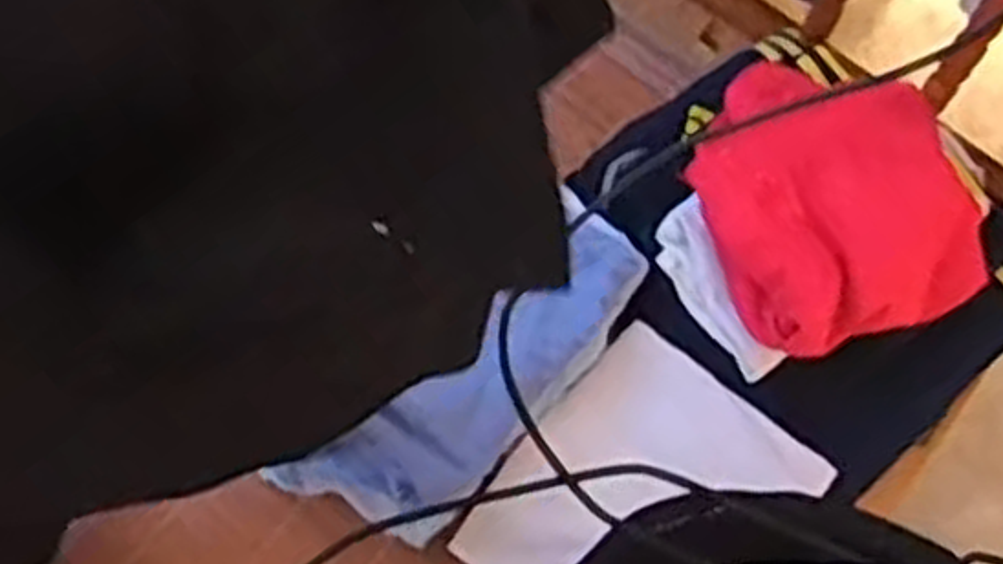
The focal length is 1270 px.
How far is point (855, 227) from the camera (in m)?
0.87
